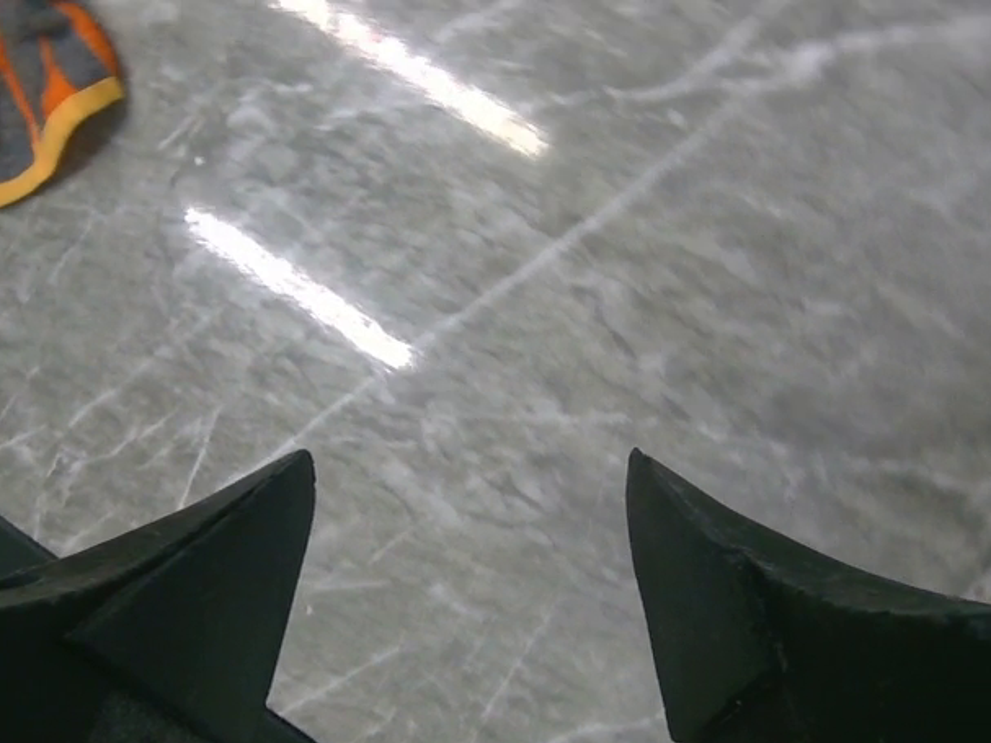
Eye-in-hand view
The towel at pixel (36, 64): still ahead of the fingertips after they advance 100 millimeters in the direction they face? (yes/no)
Yes
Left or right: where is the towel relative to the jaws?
The answer is left.
